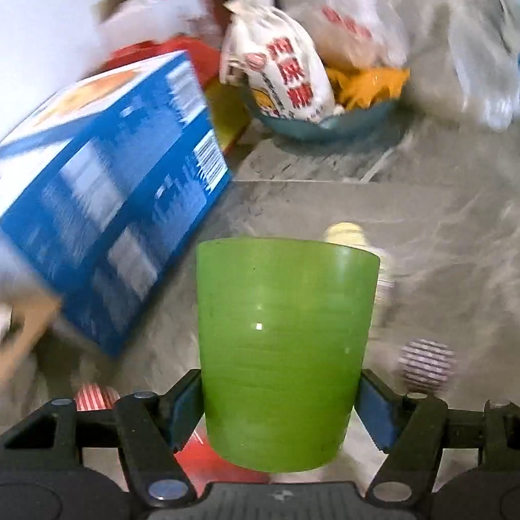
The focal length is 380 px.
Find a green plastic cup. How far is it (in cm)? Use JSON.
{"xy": [283, 310], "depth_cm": 11.8}
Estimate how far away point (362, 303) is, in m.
0.127
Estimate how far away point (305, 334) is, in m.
0.119
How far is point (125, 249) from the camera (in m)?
0.370
